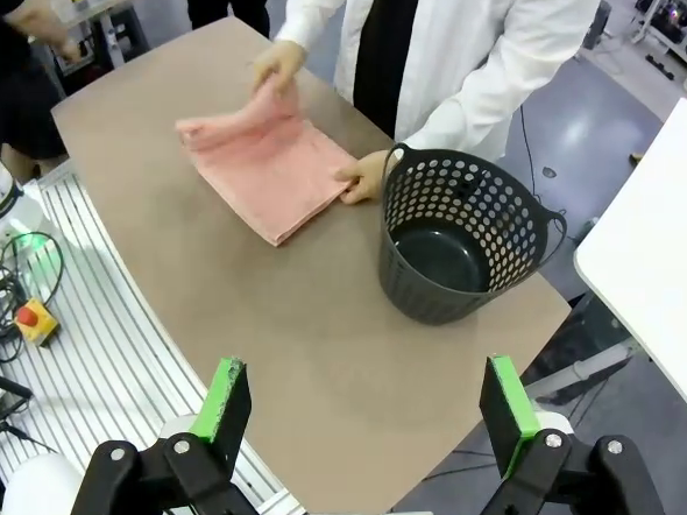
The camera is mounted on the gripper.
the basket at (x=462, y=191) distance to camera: 68.1 cm
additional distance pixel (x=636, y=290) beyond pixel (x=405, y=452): 17.3 cm
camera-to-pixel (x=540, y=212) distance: 57.4 cm
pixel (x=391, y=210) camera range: 66.1 cm
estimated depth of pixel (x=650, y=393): 155.2 cm
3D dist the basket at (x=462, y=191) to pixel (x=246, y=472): 62.8 cm
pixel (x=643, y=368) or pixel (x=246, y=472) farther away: pixel (x=643, y=368)
